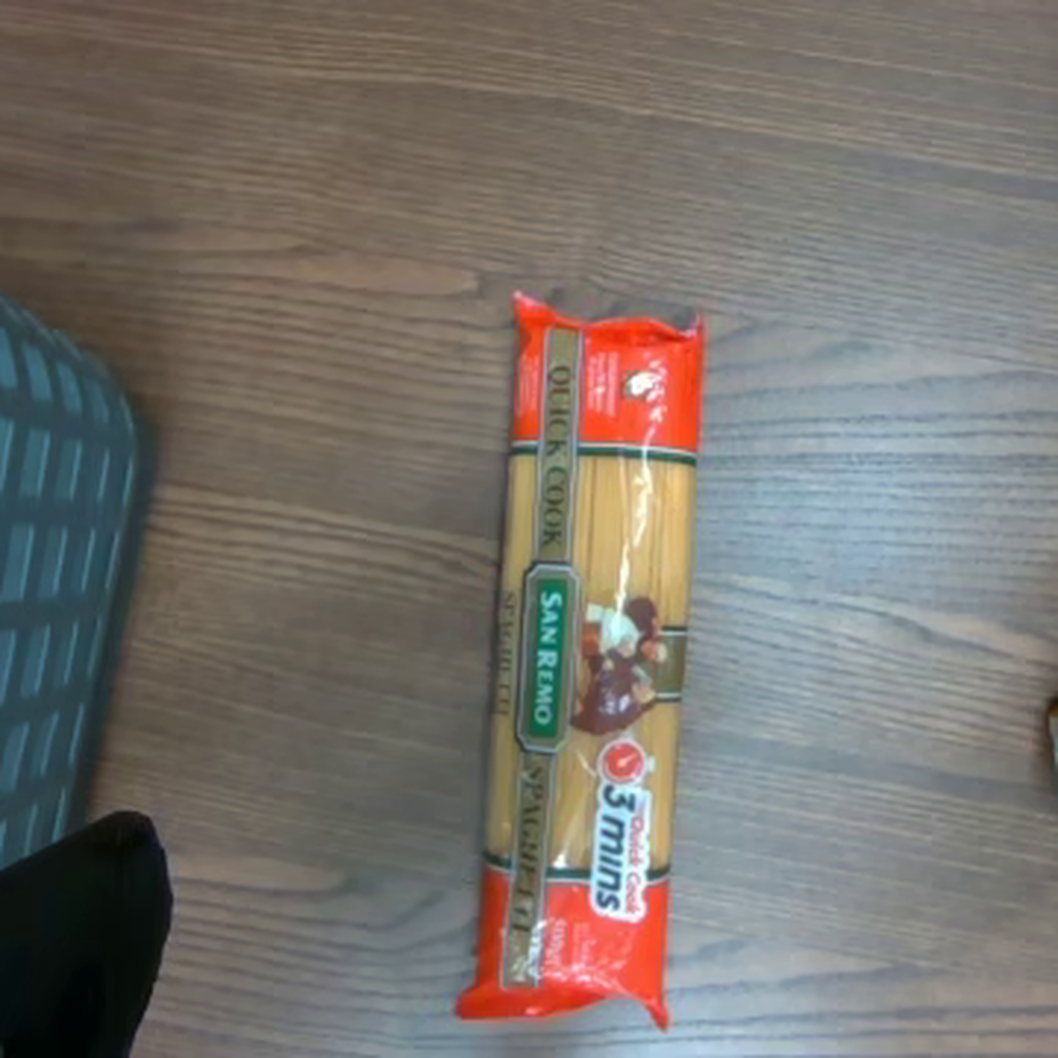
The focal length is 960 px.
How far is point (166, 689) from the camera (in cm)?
43.6
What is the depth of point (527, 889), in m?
0.398
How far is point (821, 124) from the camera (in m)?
0.454
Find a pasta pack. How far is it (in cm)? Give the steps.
Pixel: (606, 409)
Edges: (497, 658), (682, 669)
Size in the image = √((682 - 497)² + (669 - 658)²) = 185 px
Real size ≈ 8.1 cm
Distance from the camera = focal length · real size / size in the image = 960 · 8.1 / 185 = 42.0 cm
